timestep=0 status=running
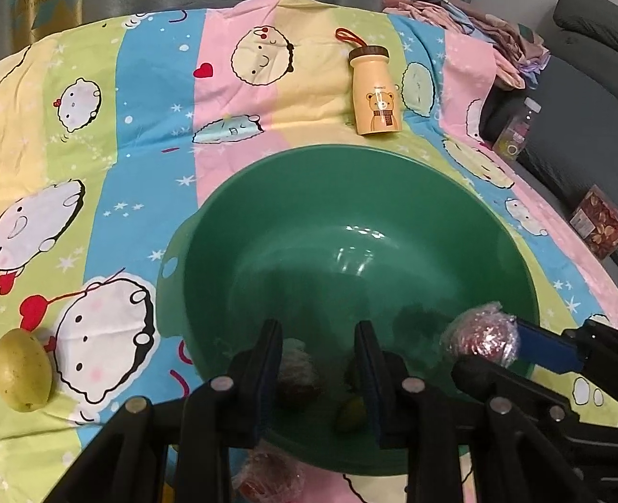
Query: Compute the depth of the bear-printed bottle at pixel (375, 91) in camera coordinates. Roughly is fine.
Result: The depth is 366 mm.
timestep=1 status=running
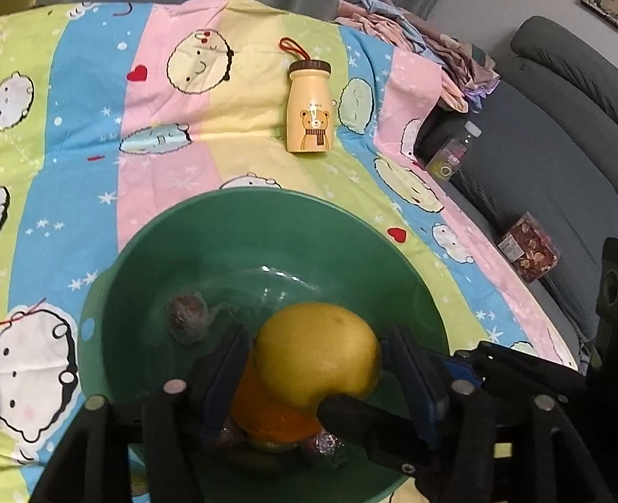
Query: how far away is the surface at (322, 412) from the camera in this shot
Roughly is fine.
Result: Somewhere near 93 mm.
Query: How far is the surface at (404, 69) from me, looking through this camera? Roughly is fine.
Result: About 481 mm.
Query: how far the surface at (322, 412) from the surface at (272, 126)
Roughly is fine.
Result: Around 426 mm, point to point.
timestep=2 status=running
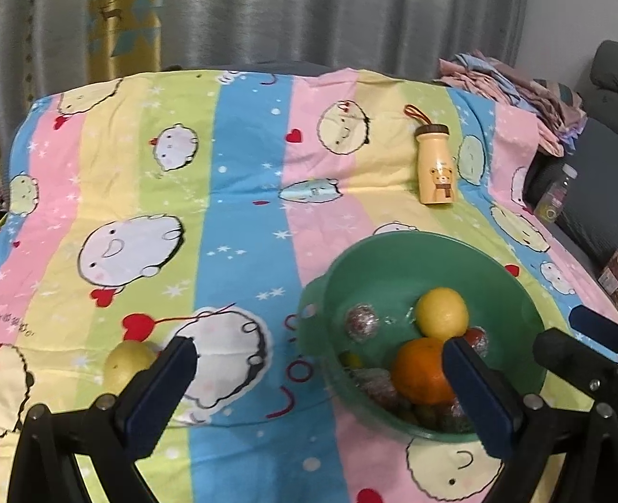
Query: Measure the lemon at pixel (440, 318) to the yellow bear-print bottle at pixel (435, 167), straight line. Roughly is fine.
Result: roughly 296 mm
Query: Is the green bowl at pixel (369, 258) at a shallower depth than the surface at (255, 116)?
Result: Yes.
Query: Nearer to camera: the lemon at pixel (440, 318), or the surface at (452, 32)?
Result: The lemon at pixel (440, 318) is nearer.
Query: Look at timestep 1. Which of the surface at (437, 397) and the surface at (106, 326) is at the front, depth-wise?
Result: The surface at (437, 397) is nearer the lens.
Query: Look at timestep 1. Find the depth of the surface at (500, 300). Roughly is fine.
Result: It's 375 mm away.
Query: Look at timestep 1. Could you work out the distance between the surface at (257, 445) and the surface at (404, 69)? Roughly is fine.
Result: Looks like 625 mm.
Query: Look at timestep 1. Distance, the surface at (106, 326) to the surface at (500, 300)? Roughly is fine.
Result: approx 473 mm
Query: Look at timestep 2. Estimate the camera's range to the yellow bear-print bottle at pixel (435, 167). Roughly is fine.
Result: Approximately 443 mm.
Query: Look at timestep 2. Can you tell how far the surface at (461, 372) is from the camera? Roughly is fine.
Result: The surface at (461, 372) sits about 87 mm away.
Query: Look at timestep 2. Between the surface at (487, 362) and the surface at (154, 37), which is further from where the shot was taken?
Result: It's the surface at (154, 37).
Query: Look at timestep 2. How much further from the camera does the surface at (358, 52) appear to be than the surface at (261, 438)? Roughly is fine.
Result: My estimate is 594 mm.
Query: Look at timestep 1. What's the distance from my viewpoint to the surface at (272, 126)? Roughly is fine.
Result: The surface at (272, 126) sits about 430 mm away.
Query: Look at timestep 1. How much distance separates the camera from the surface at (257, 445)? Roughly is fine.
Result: Somewhere near 146 mm.
